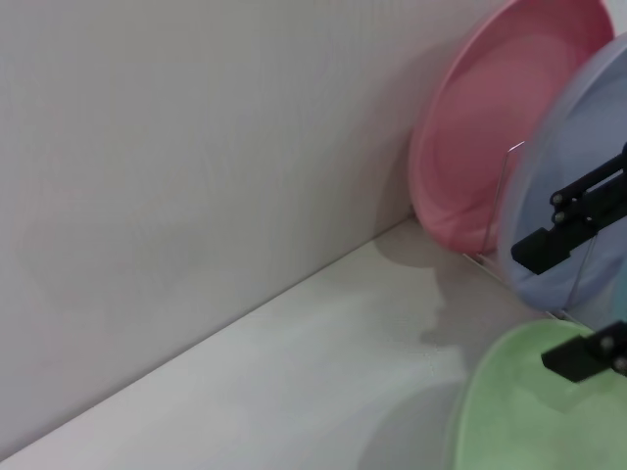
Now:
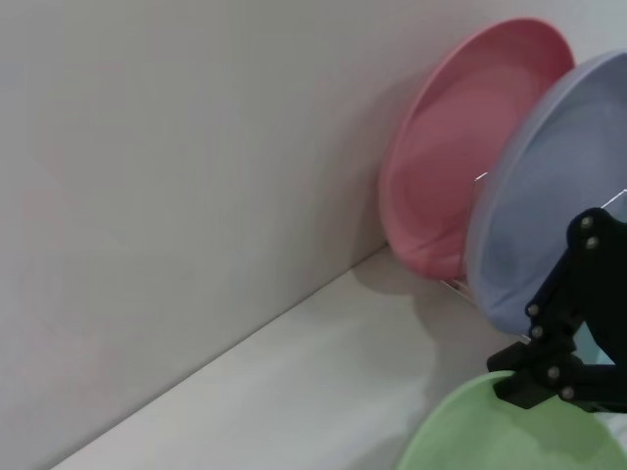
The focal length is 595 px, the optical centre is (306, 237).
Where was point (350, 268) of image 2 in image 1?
[371, 239]
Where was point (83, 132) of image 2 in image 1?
[116, 73]
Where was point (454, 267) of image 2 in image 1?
[479, 241]
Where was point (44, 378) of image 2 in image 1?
[63, 329]
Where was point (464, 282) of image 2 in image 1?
[490, 255]
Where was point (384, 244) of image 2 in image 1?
[407, 216]
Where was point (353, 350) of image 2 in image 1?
[372, 319]
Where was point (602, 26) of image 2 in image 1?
out of view
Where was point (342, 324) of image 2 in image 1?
[361, 294]
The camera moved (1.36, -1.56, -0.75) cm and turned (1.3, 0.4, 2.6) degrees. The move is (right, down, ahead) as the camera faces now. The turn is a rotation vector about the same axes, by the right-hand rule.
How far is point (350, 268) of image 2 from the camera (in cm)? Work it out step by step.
Match in image 1: (371, 239)
Lens distortion: small
Without the rotation = (371, 239) rotated by (-1.3, -0.4, -2.6) degrees = (367, 250)
Shift in y = 250 - 268 = -18 px
Pixels from centre = 250 - 237 = 13 px
Depth = (focal length · move down - pixels from centre · move ahead) / shift = (595 · (-1.56) - 13 · (-0.75)) / (-18) = (-928.2 - (-9.75)) / (-18) = -918.45 / (-18) = 51.0 cm
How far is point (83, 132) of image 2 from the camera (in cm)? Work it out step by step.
Match in image 1: (116, 73)
Lens distortion: small
Without the rotation = (116, 73) rotated by (-1.3, -0.4, -2.6) degrees = (106, 96)
Shift in y = 96 - 132 = -36 px
Pixels from centre = 96 - 237 = -141 px
Depth = (focal length · move down - pixels from centre · move ahead) / shift = (595 · (-1.56) - (-141) · (-0.75)) / (-36) = (-928.2 - 105.75) / (-36) = -1033.95 / (-36) = 28.7 cm
